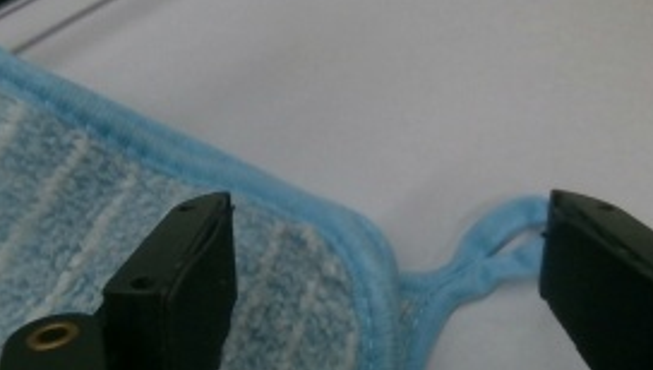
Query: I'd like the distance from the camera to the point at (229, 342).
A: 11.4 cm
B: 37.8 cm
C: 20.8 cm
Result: A
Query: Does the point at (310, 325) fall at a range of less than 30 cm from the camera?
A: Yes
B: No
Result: A
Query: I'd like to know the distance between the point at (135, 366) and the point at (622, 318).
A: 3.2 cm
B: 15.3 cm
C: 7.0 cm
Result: C
